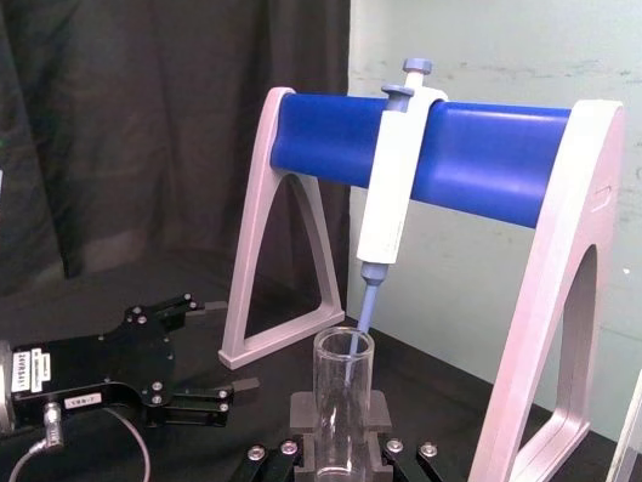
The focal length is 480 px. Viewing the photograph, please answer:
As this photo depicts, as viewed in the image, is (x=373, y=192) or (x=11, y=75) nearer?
(x=373, y=192)

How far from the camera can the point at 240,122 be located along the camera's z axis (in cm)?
77.9

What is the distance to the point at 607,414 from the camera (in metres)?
0.71

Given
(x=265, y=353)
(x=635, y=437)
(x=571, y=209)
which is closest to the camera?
(x=571, y=209)

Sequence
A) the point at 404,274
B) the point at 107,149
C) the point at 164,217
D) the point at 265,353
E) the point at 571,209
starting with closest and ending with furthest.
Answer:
the point at 571,209
the point at 265,353
the point at 107,149
the point at 164,217
the point at 404,274

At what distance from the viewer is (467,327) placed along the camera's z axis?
84.9cm

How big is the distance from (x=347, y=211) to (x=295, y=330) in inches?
15.08

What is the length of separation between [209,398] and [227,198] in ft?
1.78

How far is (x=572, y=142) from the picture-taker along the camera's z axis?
263 millimetres

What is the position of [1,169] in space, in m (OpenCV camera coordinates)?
(-0.401, -0.090, 0.582)

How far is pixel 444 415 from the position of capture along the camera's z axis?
0.44 metres

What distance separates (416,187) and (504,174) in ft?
0.20

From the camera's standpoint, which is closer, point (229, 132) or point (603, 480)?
point (603, 480)

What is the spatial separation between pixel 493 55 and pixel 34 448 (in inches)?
27.66

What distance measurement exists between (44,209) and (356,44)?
567 mm

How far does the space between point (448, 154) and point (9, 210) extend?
0.56 metres

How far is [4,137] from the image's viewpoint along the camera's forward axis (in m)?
0.58

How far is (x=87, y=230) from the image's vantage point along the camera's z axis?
0.69m

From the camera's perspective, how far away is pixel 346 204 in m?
0.89

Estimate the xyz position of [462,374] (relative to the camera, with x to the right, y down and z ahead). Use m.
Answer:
(0.149, 0.140, 0.503)

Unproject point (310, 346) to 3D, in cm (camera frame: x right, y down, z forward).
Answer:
(-1.3, 12.1, 54.2)

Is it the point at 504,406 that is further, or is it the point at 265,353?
the point at 265,353

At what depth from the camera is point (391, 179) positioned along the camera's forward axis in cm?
32.3
